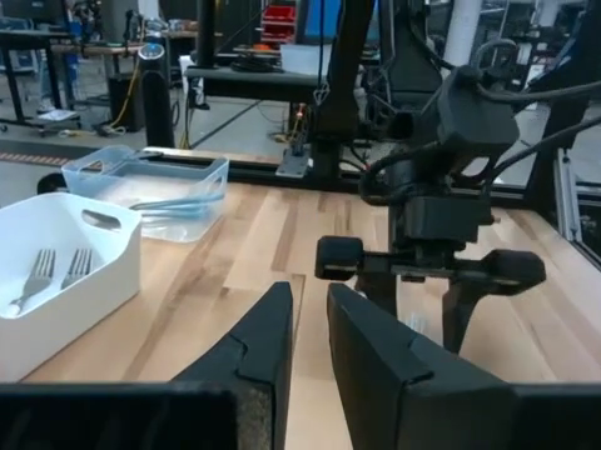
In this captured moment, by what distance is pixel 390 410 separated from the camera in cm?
6.6

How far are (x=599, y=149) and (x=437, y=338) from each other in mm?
4813

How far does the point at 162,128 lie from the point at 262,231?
63.07 inches

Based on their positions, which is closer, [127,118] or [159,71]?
[159,71]

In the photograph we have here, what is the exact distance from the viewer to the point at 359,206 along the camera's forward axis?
0.663 metres

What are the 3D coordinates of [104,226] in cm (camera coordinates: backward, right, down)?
(-42.8, -21.4, 0.2)

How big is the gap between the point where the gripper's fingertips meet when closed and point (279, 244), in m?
0.421

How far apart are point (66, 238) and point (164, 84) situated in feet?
5.406

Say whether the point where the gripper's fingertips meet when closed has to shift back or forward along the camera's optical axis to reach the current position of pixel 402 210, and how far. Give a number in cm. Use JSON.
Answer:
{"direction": "forward", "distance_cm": 23.0}

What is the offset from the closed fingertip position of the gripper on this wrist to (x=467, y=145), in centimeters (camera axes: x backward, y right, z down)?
(-17.6, 11.1, -7.5)

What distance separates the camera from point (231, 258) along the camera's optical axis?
48.8 centimetres

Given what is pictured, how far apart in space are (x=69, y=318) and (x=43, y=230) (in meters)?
0.145

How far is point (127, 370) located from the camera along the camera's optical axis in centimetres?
31.5

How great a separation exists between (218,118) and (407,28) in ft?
14.042

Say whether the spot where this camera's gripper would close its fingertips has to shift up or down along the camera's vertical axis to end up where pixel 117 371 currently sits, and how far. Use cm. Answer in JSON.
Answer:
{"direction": "down", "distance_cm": 9.8}

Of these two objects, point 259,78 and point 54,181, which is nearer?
point 54,181

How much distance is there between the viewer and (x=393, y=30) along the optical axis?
0.417 meters

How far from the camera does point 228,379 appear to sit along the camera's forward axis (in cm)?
5.8

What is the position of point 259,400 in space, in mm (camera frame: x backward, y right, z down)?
(-43, -4, 19)

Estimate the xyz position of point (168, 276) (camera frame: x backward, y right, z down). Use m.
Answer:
(-0.441, -0.147, 0.058)

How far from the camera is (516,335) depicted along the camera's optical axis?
1.303 ft

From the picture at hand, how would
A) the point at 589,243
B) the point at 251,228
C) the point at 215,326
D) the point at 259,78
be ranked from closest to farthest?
the point at 215,326, the point at 251,228, the point at 589,243, the point at 259,78

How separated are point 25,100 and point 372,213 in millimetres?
4908

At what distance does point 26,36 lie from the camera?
355.1 centimetres

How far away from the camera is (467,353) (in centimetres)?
36.9

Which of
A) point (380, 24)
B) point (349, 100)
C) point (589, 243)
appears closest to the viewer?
point (380, 24)
